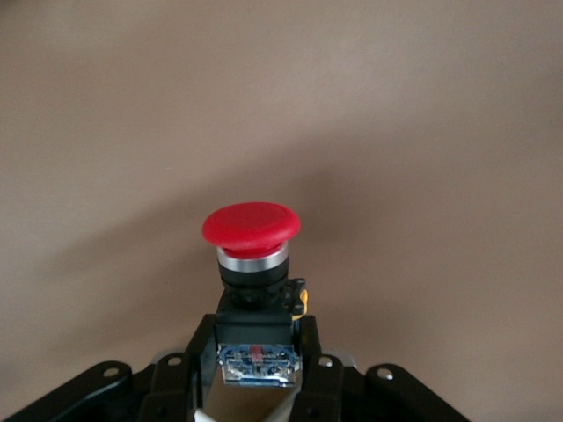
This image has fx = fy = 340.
Next, the distance between the button located at (x=252, y=229) and the spot at pixel (x=241, y=147).
1. 27 centimeters
2. 38 centimeters
3. 20 centimeters
4. 54 centimeters
Answer:
1
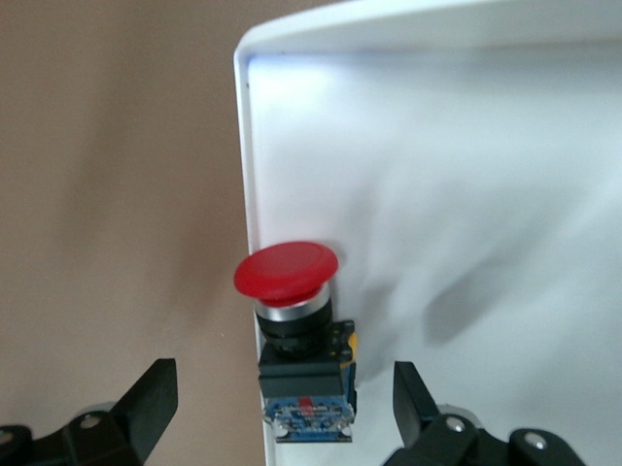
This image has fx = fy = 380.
Next, the distance between the button located at (x=292, y=329) and the spot at pixel (x=278, y=95).
1. 6 centimeters
2. 9 centimeters
Answer:
2
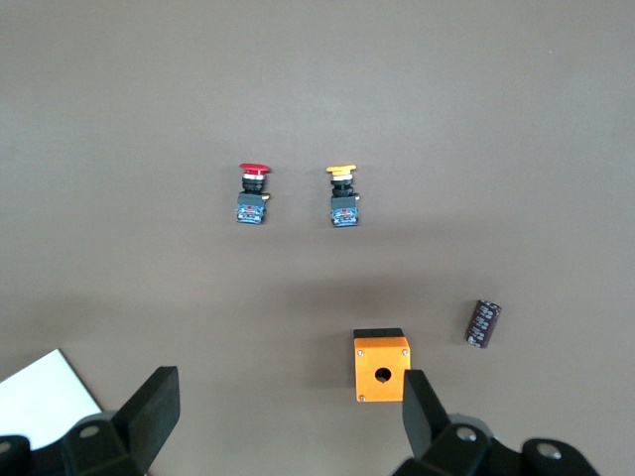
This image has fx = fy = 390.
Next, the distance between the desk located at (x=496, y=119) and the spot at pixel (x=30, y=33).
1. 63 centimeters
2. 31 centimeters
Answer:
1
